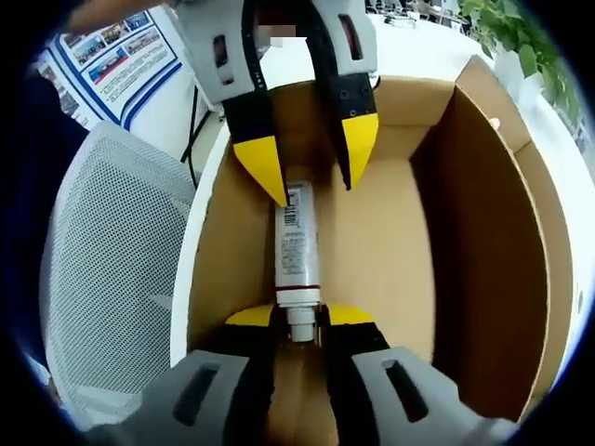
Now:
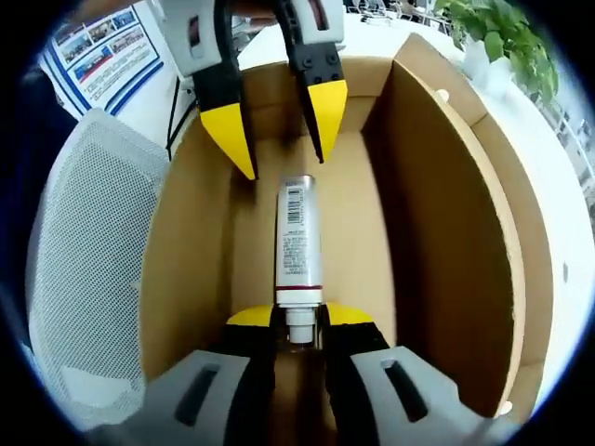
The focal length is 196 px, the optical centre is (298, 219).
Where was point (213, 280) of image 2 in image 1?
hidden
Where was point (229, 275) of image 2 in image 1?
hidden
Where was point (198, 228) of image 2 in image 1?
[231, 290]
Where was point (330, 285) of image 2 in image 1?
hidden
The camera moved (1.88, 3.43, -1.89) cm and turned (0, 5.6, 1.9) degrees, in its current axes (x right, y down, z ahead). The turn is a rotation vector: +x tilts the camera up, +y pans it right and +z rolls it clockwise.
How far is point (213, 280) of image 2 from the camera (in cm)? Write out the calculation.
In image 1: hidden, so can't triangulate
Depth by eye: about 12.1 cm
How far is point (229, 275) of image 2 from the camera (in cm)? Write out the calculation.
In image 1: hidden, so can't triangulate
Depth by eye: about 14.1 cm
